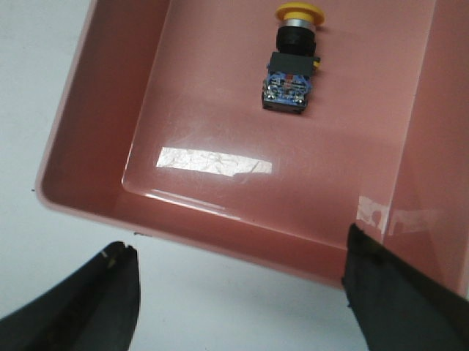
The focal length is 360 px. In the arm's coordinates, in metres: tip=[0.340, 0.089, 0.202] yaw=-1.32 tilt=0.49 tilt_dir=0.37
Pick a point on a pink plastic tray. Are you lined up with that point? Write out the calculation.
Pink plastic tray: pixel (166, 149)
Where the gripper would land: (252, 236)
Gap right in the image ≈ -0.070 m
Gap up in the image ≈ 0.070 m
Image right, in the arm's axes = (cos(yaw), sin(yaw)) = (cos(-1.32), sin(-1.32)) = (0.248, -0.969)
Image up, in the arm's axes = (-sin(yaw), cos(yaw)) = (0.969, 0.248)
Move = gap right × image right + gap up × image up = -0.070 × (0.248, -0.969) + 0.070 × (0.969, 0.248) = (0.050, 0.085) m
New position = tip + move = (0.340, 0.089) + (0.050, 0.085) = (0.390, 0.174) m
Length of the move = √(0.050² + 0.085²) = 0.099 m
Lined up (within 0.02 m)? 0.099 ≥ 0.02, so no
